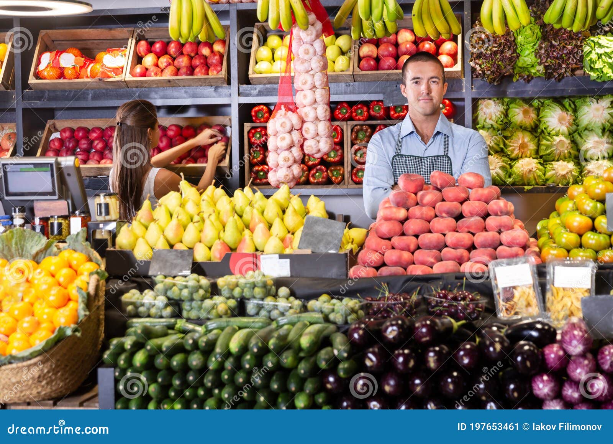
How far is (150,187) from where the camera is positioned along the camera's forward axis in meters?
3.81

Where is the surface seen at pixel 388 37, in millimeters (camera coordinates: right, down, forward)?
(563, -1264, 4102)

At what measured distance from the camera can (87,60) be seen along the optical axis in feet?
15.0

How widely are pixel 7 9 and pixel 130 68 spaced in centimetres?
96

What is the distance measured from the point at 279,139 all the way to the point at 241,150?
117cm

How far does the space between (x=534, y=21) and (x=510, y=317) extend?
9.65ft

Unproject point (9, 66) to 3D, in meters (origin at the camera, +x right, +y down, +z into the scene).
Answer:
(-2.28, -1.19, 4.59)

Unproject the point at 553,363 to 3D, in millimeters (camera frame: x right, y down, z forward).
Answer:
(625, 359, 1517)

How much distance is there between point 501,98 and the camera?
168 inches

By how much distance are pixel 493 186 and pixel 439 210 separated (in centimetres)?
23

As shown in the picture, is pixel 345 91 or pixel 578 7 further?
pixel 345 91

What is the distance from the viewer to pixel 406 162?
3264mm

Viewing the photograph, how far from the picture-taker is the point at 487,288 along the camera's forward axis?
1990 mm

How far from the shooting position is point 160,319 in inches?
71.1

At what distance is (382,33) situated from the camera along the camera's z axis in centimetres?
314

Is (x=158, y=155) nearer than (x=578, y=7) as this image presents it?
No

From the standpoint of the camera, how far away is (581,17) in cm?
285

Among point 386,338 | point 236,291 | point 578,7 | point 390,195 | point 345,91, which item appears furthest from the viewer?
point 345,91

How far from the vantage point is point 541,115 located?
14.1 feet

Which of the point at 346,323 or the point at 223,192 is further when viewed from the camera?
the point at 223,192

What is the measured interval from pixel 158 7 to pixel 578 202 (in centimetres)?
345

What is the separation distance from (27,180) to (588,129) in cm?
368

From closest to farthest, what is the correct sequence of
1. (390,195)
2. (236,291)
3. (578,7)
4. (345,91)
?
1. (236,291)
2. (390,195)
3. (578,7)
4. (345,91)
